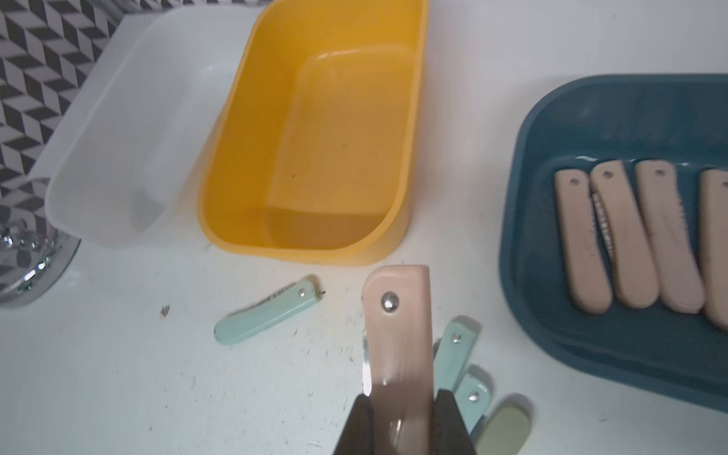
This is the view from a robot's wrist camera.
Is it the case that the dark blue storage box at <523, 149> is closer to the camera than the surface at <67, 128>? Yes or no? yes
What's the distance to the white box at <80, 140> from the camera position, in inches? 12.9 in
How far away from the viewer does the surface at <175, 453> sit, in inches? 9.9 in
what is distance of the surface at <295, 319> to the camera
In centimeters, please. 25.8 cm
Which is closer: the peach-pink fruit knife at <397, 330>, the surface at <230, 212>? the peach-pink fruit knife at <397, 330>
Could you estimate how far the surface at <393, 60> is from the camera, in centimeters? 33.3 cm
